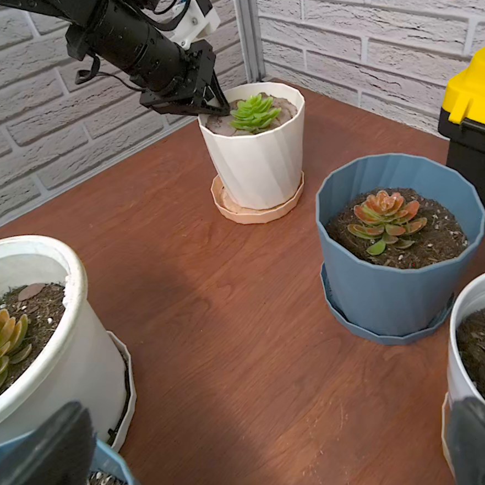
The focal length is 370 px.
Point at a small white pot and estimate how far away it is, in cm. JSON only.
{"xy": [260, 160], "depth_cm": 44.8}
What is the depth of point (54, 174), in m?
0.709
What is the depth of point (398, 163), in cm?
36.8
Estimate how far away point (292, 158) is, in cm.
47.1
